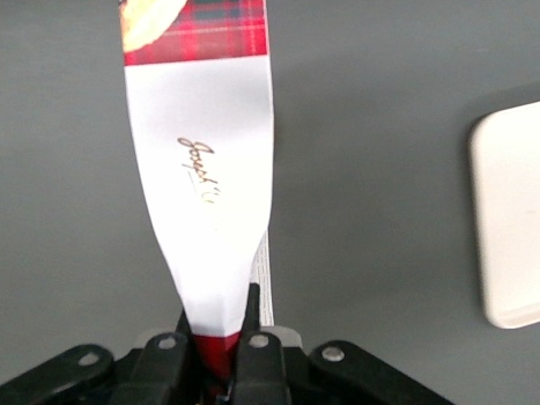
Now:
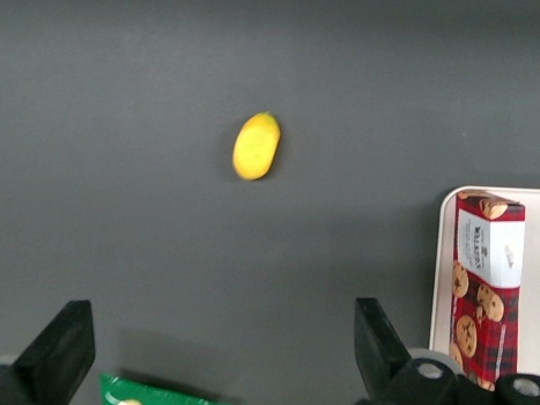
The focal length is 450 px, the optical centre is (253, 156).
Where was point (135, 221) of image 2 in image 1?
[145, 262]
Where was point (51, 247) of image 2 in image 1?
[44, 327]
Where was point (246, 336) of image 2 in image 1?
[315, 345]
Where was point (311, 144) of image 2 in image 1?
[339, 102]
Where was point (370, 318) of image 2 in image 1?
on the gripper
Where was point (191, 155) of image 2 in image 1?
hidden
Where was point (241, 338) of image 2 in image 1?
[309, 349]
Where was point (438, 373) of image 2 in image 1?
on the gripper
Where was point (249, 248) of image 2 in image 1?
[294, 248]
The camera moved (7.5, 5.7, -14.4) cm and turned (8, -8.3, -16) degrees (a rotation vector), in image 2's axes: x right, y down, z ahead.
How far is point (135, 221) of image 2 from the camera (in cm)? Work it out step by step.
Same point in image 1: (145, 262)
Lens distortion: small
Without the rotation = (145, 262) rotated by (-8, 8.3, 16) degrees = (175, 300)
Parallax in y = 300 - 221 = 79 px
Pixels from centre = 300 - 156 = 144 px
Depth = (focal length * move down - pixels from centre * move ahead) / parallax = (450 * 5.7 - 144 * (-14.4)) / 79 = (2565 - (-2073.6)) / 79 = 4638.6 / 79 = 58.7 cm
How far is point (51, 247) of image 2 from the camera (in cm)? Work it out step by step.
Same point in image 1: (44, 327)
Lens distortion: small
Without the rotation = (44, 327) rotated by (-8, 8.3, 16) degrees = (63, 332)
Parallax in y = 332 - 247 = 85 px
Pixels from centre = 332 - 156 = 176 px
Depth = (focal length * move down - pixels from centre * move ahead) / parallax = (450 * 5.7 - 176 * (-14.4)) / 85 = (2565 - (-2534.4)) / 85 = 5099.4 / 85 = 60.0 cm
